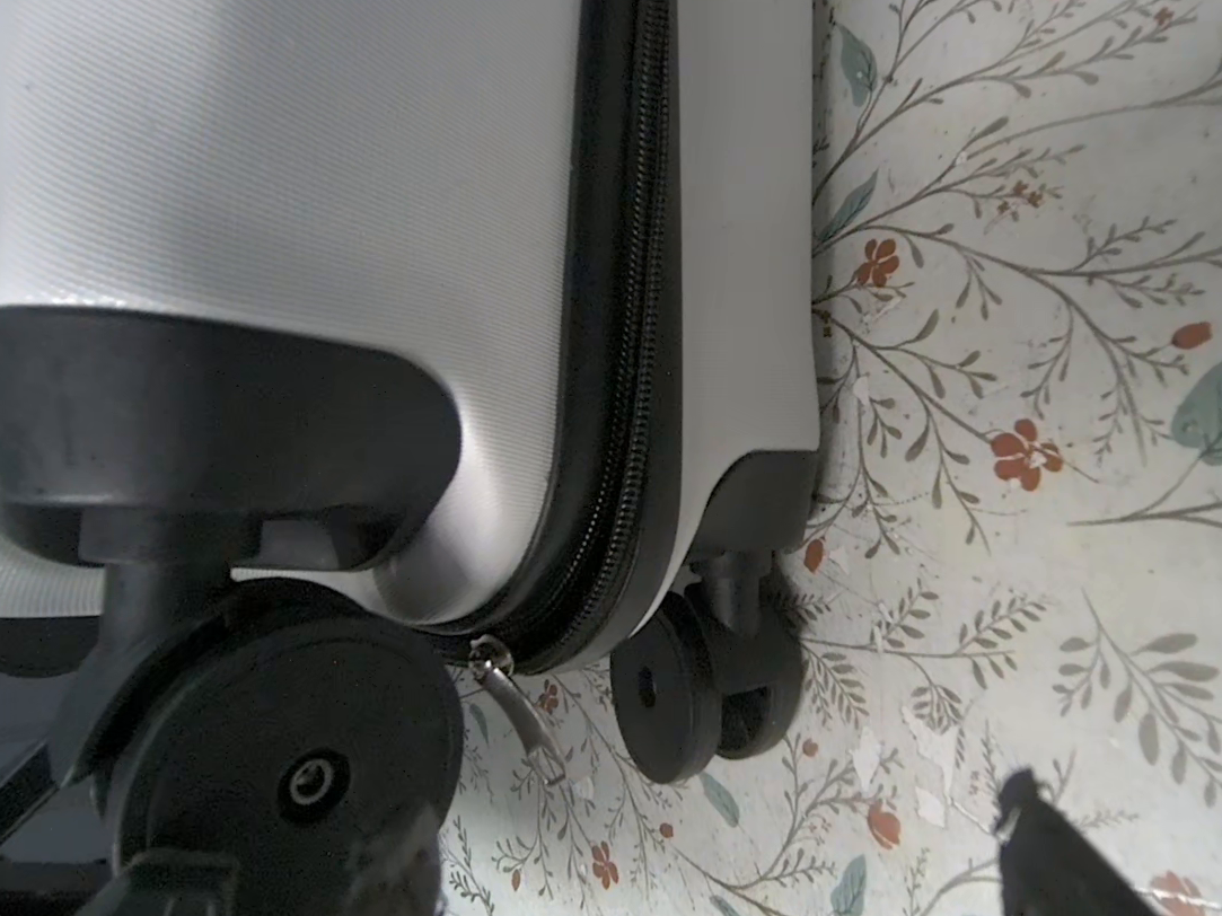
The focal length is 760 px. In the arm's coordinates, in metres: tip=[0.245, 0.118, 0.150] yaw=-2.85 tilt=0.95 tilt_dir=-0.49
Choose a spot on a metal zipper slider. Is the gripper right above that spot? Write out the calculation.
Metal zipper slider: pixel (489, 655)
Spot straight below the gripper: (1104, 678)
Offset right in the picture: about -0.107 m
Offset up in the picture: about 0.008 m
Picture right, in the arm's axes = (cos(yaw), sin(yaw)) = (cos(-2.85), sin(-2.85)) = (-0.958, -0.287)
Picture up, in the arm's axes = (-sin(yaw), cos(yaw)) = (0.287, -0.958)
Move = offset right * picture right + offset up * picture up = -0.107 * (-0.958, -0.287) + 0.008 * (0.287, -0.958) = (0.105, 0.023) m
Goal = tip + move = (0.245, 0.118) + (0.105, 0.023) = (0.350, 0.141) m
Length of the move = sqrt(0.105^2 + 0.023^2) = 0.107 m
Lined up (within 0.02 m)? 0.107 >= 0.02, so no
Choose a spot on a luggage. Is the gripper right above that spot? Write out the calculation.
Luggage: pixel (361, 302)
Spot straight below the gripper: (1104, 678)
Offset right in the picture: about -0.069 m
Offset up in the picture: about 0.075 m
Picture right, in the arm's axes = (cos(yaw), sin(yaw)) = (cos(-2.85), sin(-2.85)) = (-0.958, -0.287)
Picture up, in the arm's axes = (-sin(yaw), cos(yaw)) = (0.287, -0.958)
Move = offset right * picture right + offset up * picture up = -0.069 * (-0.958, -0.287) + 0.075 * (0.287, -0.958) = (0.088, -0.052) m
Goal = tip + move = (0.245, 0.118) + (0.088, -0.052) = (0.333, 0.066) m
Length of the move = sqrt(0.088^2 + (-0.052)^2) = 0.102 m
Lined up (within 0.02 m)? 0.102 >= 0.02, so no
